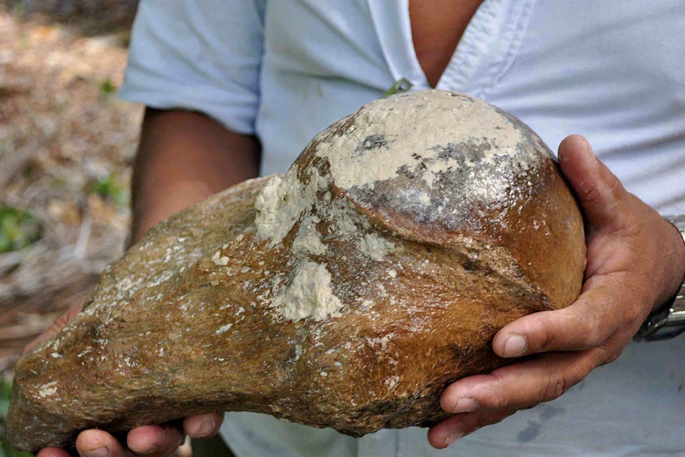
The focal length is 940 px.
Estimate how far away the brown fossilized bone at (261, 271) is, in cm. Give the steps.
Opposite edges: (18, 449), (544, 148)
Real size ≈ 32.4 cm
Size in the image = √((544 - 18)² + (449 - 148)²) = 606 px
Depth = focal length × real size / size in the image = 940 × 32.4 / 606 = 50.3 cm
